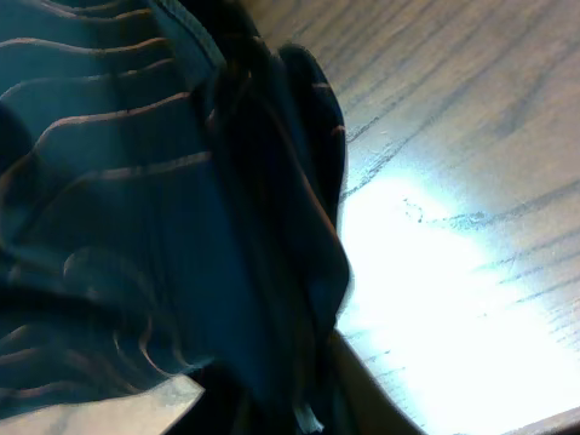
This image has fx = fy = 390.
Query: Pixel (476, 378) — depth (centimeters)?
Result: around 22.0 cm
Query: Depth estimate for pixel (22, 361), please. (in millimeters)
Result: around 194 mm
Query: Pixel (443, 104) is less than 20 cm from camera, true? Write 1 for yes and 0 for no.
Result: 1
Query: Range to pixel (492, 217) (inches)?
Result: around 6.7 in
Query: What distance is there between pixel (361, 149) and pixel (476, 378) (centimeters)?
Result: around 15.4 cm
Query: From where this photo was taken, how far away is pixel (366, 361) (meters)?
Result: around 0.214 m
